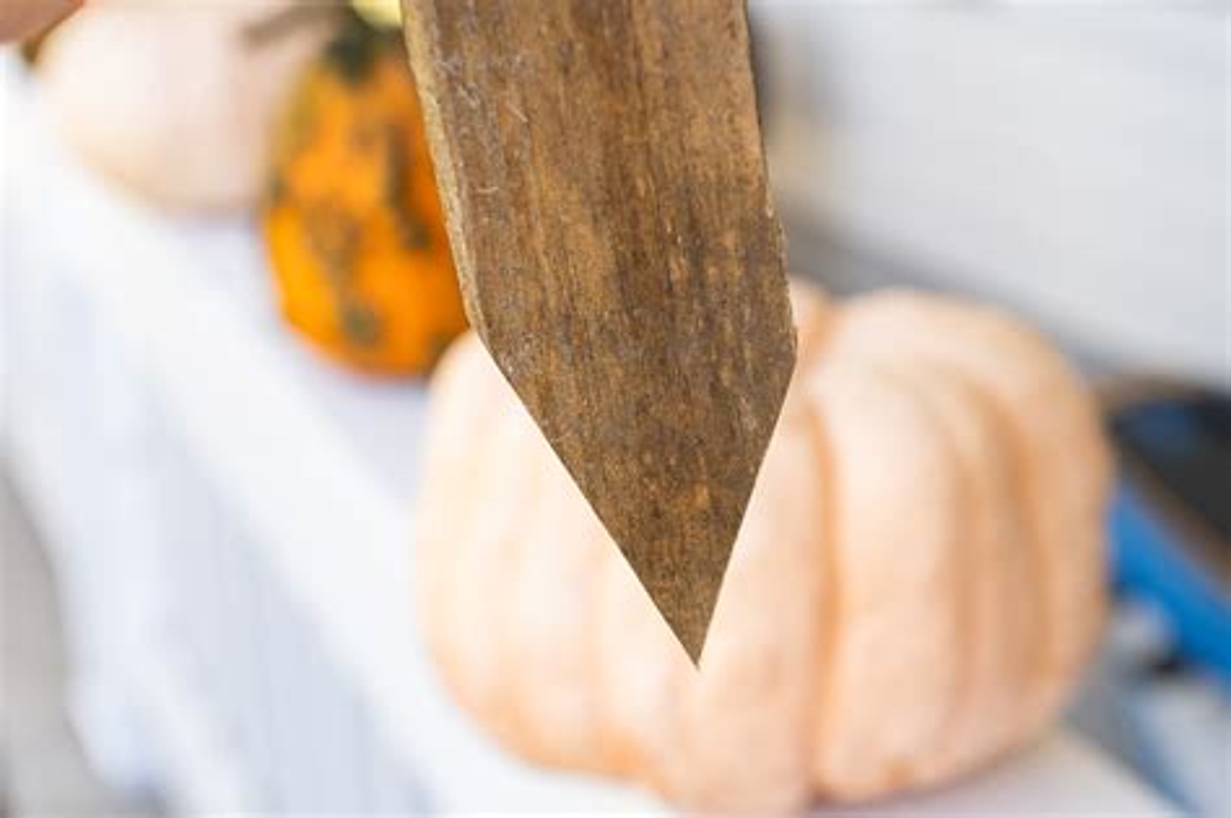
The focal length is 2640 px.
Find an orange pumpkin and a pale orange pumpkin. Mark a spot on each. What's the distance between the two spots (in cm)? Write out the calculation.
Orange pumpkin: at (362, 211), depth ≈ 139.7 cm
Pale orange pumpkin: at (821, 577), depth ≈ 101.5 cm
Gap across the image ≈ 27.2 cm
Depth gap = 139.7 - 101.5 = 38.2 cm
Total distance = √(gap across the image² + depth gap²) = √(27.2² + 38.2²) = 46.9 cm
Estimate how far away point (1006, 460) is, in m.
1.044
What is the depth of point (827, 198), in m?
1.880
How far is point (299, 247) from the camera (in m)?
1.430
